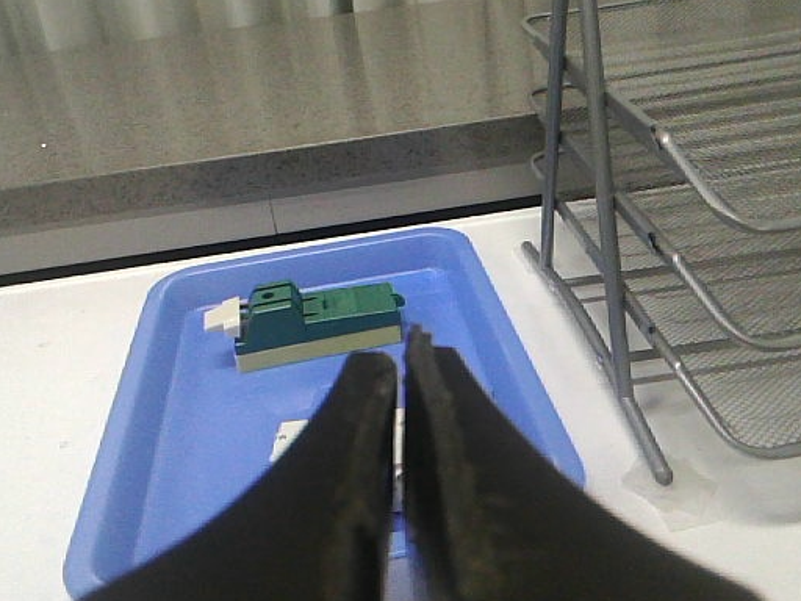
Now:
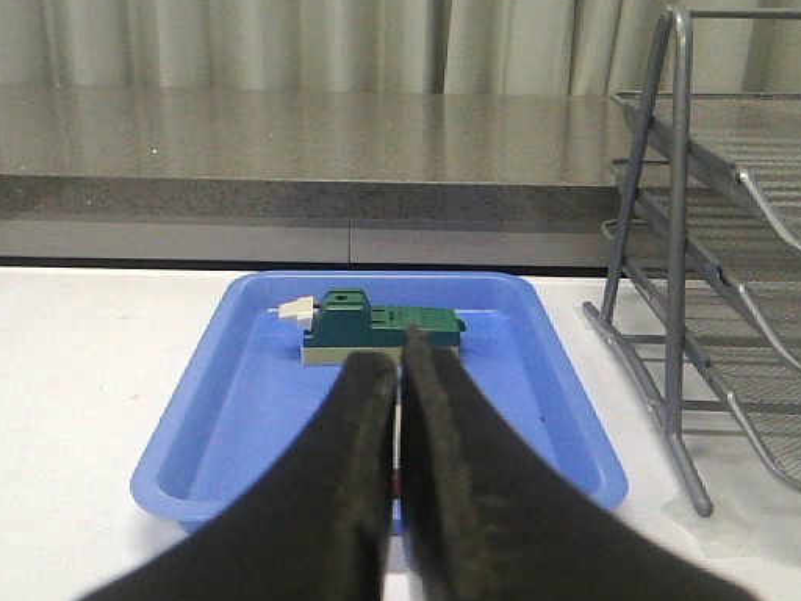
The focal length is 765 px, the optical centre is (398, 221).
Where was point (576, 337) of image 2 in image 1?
[517, 284]
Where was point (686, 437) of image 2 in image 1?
[637, 390]
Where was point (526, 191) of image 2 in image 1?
[449, 132]
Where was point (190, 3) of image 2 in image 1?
out of view
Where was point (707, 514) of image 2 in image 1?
[668, 482]
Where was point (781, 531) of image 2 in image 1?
[740, 486]
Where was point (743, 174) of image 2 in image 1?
[664, 138]
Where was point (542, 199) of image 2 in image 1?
[466, 137]
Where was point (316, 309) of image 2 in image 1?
[244, 310]
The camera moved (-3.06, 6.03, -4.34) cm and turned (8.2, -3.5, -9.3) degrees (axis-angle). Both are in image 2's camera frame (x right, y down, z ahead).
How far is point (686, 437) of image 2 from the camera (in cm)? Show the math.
Same point in image 1: (637, 390)
Lens distortion: small
Without the rotation = (637, 390) rotated by (-8.2, 3.5, 9.3) degrees = (660, 558)
Disparity in y = 558 - 437 = 121 px
Pixels from centre = 558 - 221 = 337 px
Depth = (focal length * move down - pixels from centre * move ahead) / disparity = (765 * 6.03 - 337 * (-4.34)) / 121 = (4612.95 - (-1462.58)) / 121 = 6075.53 / 121 = 50.2 cm
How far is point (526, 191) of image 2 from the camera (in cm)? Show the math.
Same point in image 1: (449, 132)
Lens distortion: small
Without the rotation = (449, 132) rotated by (-8.2, 3.5, 9.3) degrees = (501, 254)
Disparity in y = 254 - 191 = 63 px
Pixels from centre = 254 - 221 = 33 px
Depth = (focal length * move down - pixels from centre * move ahead) / disparity = (765 * 6.03 - 33 * (-4.34)) / 63 = (4612.95 - (-143.22)) / 63 = 4756.17 / 63 = 75.5 cm
